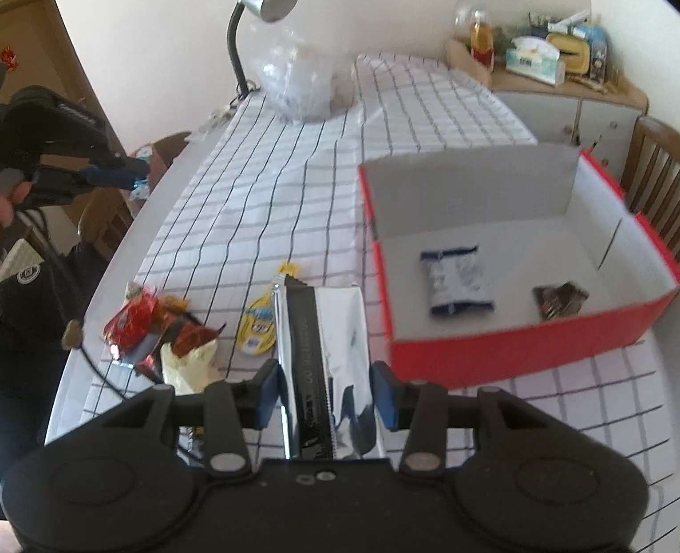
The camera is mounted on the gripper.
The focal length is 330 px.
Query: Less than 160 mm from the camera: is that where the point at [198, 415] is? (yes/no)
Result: yes
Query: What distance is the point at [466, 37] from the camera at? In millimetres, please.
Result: It's 729 mm away.
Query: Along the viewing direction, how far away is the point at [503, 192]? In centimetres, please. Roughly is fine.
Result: I'd estimate 36 cm.
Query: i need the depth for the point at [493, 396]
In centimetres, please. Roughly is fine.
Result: 8 cm or so.
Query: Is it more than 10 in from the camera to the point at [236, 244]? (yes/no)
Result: yes
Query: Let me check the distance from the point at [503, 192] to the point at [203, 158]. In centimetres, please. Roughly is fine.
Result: Straight line: 64 cm.
